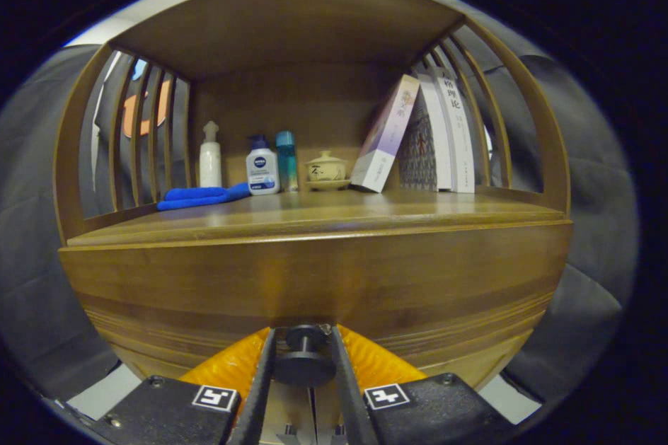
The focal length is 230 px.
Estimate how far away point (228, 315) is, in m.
0.137
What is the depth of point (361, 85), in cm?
37.6
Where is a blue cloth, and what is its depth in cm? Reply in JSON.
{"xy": [199, 196], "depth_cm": 32.9}
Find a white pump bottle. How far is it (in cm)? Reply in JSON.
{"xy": [209, 155], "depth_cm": 40.7}
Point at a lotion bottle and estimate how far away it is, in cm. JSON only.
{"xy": [262, 170], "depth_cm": 41.3}
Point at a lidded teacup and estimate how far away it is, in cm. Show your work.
Location: (326, 170)
Edges: (307, 171), (347, 169)
Apparent size = sqrt((347 - 307)^2 + (171 - 169)^2) = 40 px
True size ≈ 7.0 cm
Distance = focal length * true size / apparent size = 230 * 7.0 / 40 = 40.2 cm
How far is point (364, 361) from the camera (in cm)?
9.2
